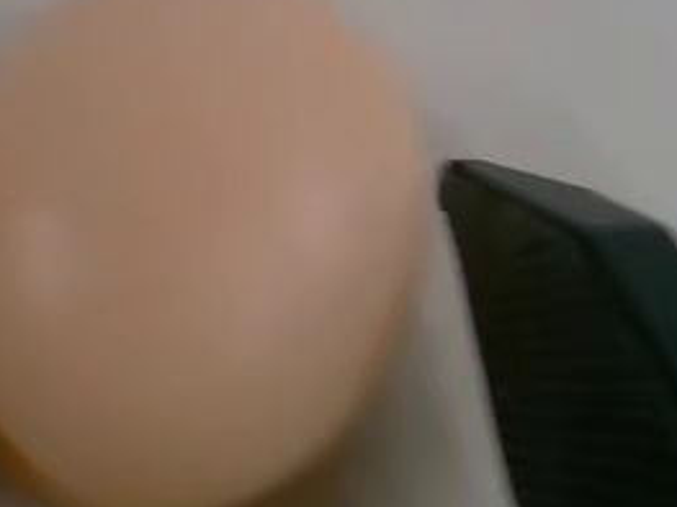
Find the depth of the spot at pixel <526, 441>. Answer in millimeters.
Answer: 86 millimeters
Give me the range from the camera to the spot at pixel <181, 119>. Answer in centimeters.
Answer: 7.5 centimeters
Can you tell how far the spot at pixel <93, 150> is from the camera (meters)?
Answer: 0.074 meters
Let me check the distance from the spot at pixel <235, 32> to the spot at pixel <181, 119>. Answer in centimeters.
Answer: 1.1 centimeters
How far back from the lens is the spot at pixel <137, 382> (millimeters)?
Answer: 75 millimeters
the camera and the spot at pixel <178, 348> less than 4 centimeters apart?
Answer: No
